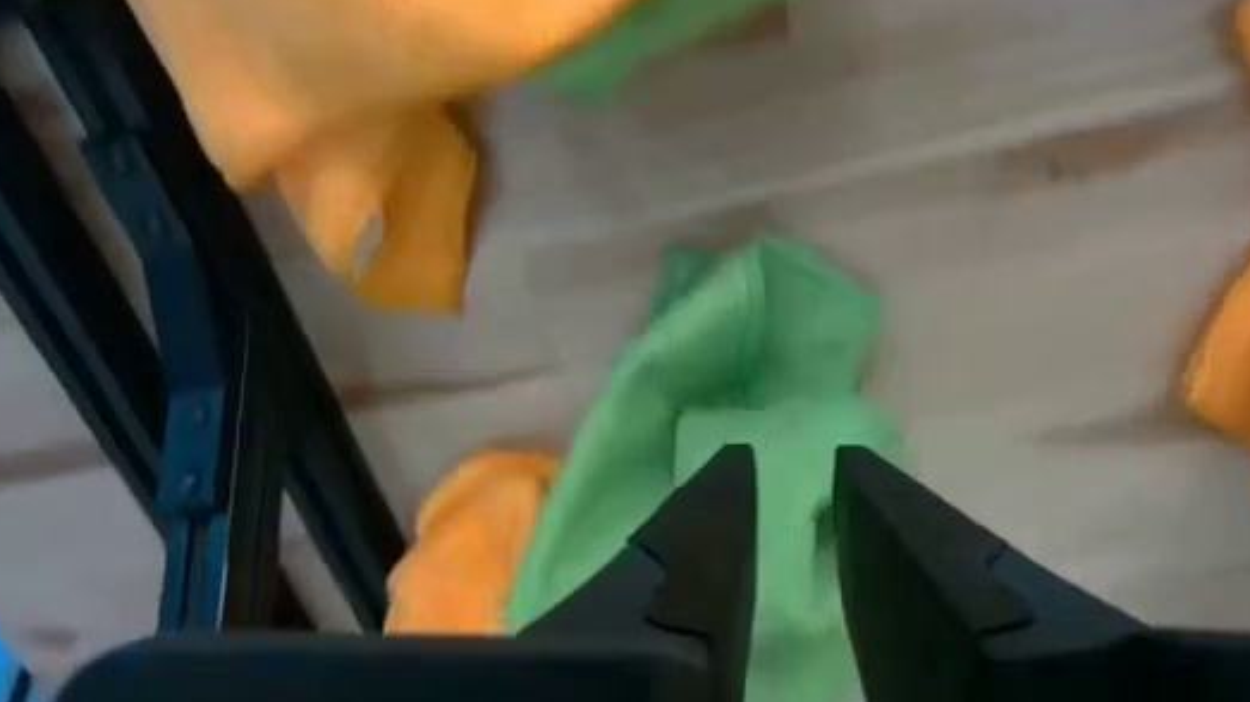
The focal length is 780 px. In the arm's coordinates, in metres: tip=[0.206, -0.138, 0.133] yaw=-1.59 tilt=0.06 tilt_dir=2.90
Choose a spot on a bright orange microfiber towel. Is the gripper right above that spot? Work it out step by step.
Bright orange microfiber towel: at (335, 20)
Spot straight below the gripper: (771, 226)
Gap right in the picture: about -0.097 m
Gap up in the picture: about 0.062 m
Picture right, in the arm's axes = (cos(yaw), sin(yaw)) = (cos(-1.59), sin(-1.59)) = (-0.019, -1.000)
Picture up, in the arm's axes = (-sin(yaw), cos(yaw)) = (1.000, -0.019)
Move = gap right * picture right + gap up * picture up = -0.097 * (-0.019, -1.000) + 0.062 * (1.000, -0.019) = (0.064, 0.096) m
New position = tip + move = (0.206, -0.138) + (0.064, 0.096) = (0.270, -0.042) m
Distance to move = sqrt(0.064^2 + 0.096^2) = 0.115 m
Lined up (within 0.02 m)? 0.115 >= 0.02, so no
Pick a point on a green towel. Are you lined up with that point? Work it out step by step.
Green towel: at (739, 371)
Spot straight below the gripper: (771, 226)
Gap right in the picture: about -0.010 m
Gap up in the picture: about -0.035 m
Picture right, in the arm's axes = (cos(yaw), sin(yaw)) = (cos(-1.59), sin(-1.59)) = (-0.019, -1.000)
Picture up, in the arm's axes = (-sin(yaw), cos(yaw)) = (1.000, -0.019)
Move = gap right * picture right + gap up * picture up = -0.010 * (-0.019, -1.000) + (-0.035) * (1.000, -0.019) = (-0.035, 0.011) m
New position = tip + move = (0.206, -0.138) + (-0.035, 0.011) = (0.171, -0.127) m
Distance to move = sqrt((-0.035)^2 + 0.011^2) = 0.037 m
Lined up (within 0.02 m)? 0.037 >= 0.02, so no
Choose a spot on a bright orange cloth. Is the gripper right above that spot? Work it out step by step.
Bright orange cloth: at (452, 574)
Spot straight below the gripper: (771, 226)
Gap right in the picture: about -0.108 m
Gap up in the picture: about -0.110 m
Picture right, in the arm's axes = (cos(yaw), sin(yaw)) = (cos(-1.59), sin(-1.59)) = (-0.019, -1.000)
Picture up, in the arm's axes = (-sin(yaw), cos(yaw)) = (1.000, -0.019)
Move = gap right * picture right + gap up * picture up = -0.108 * (-0.019, -1.000) + (-0.110) * (1.000, -0.019) = (-0.108, 0.110) m
New position = tip + move = (0.206, -0.138) + (-0.108, 0.110) = (0.098, -0.028) m
Distance to move = sqrt((-0.108)^2 + 0.110^2) = 0.154 m
Lined up (within 0.02 m)? 0.154 >= 0.02, so no
